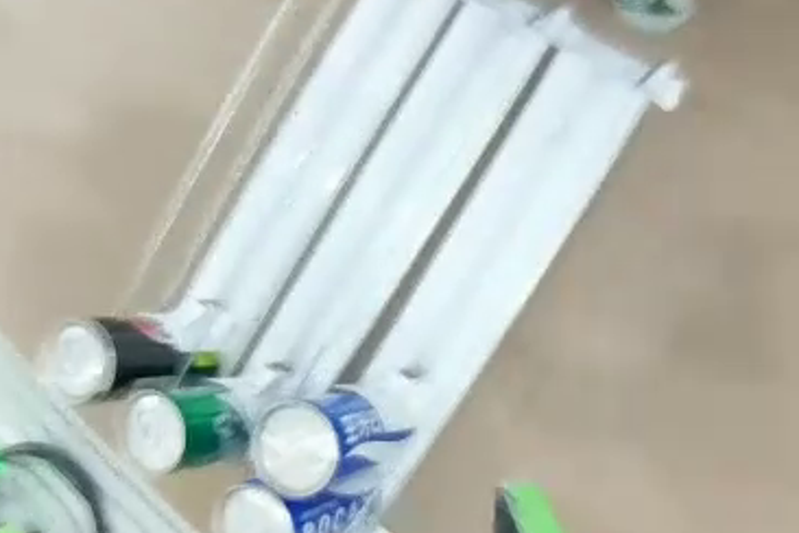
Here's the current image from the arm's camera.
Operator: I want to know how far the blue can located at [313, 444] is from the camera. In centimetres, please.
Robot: ~41.2 centimetres
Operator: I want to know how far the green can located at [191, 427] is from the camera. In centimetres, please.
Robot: ~45.4 centimetres
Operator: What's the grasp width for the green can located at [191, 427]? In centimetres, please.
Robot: ~4.7 centimetres
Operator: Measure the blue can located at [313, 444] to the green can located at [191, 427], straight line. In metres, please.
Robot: ~0.083 metres
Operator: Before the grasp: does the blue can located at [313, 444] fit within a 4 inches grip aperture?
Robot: Yep
